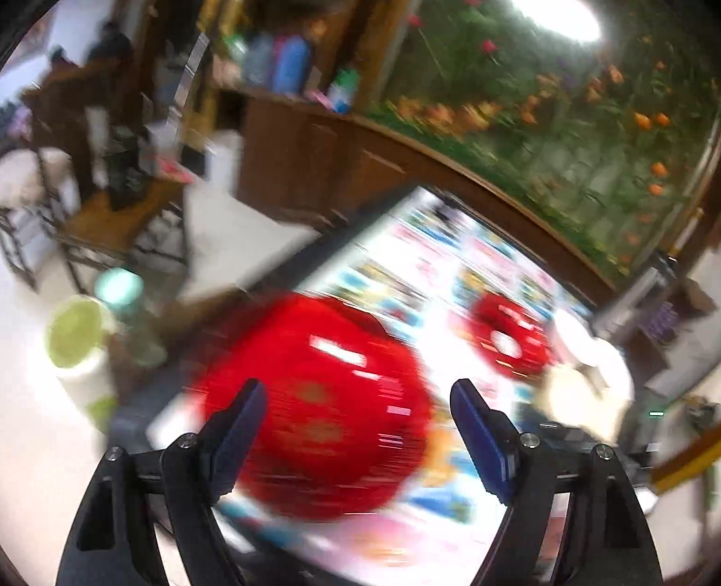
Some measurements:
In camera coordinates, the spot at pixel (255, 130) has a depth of 51.6 inches.
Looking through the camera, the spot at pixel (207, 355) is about 9.0 inches away.
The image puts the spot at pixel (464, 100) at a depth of 40.9 inches.
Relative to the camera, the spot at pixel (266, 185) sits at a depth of 58.5 inches.
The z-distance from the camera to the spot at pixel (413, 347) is 12.8 inches.
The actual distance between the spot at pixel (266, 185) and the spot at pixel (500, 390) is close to 61.0 inches.
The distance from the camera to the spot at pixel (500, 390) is 12.8 inches.
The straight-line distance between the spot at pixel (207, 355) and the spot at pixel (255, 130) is 59.1 inches.
